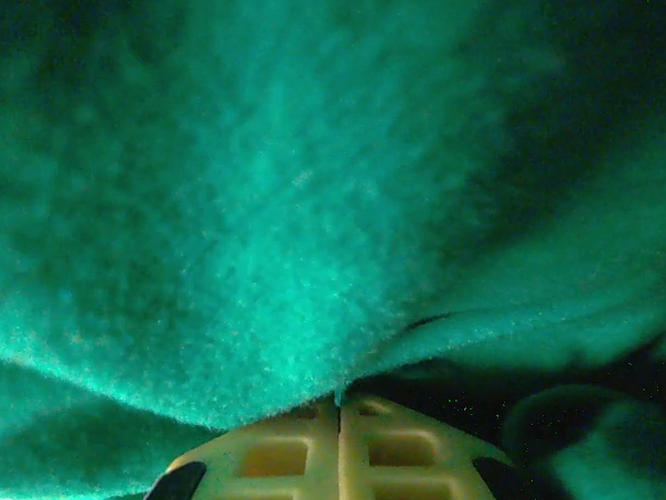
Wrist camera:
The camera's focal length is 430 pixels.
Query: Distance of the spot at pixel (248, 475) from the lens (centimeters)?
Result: 6.7
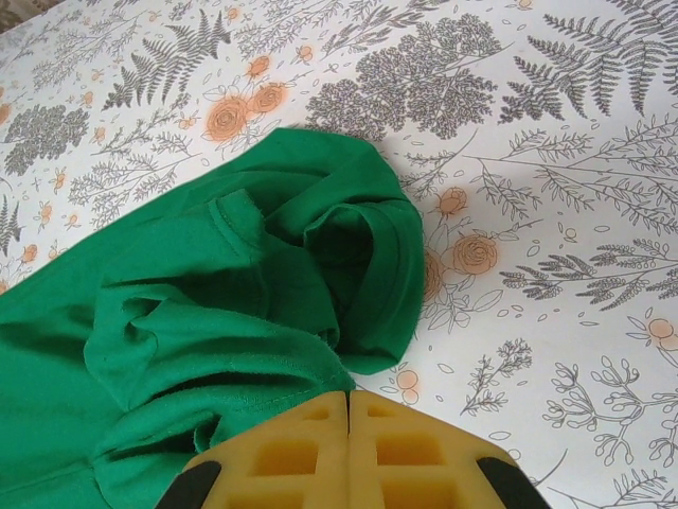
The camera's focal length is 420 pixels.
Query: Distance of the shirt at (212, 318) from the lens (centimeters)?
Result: 18.6
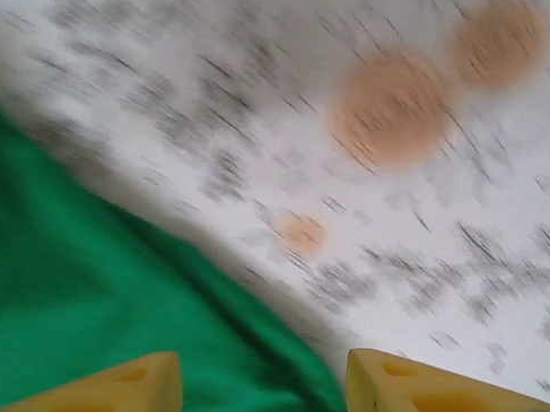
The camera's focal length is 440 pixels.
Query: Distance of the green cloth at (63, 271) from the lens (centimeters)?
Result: 14.6
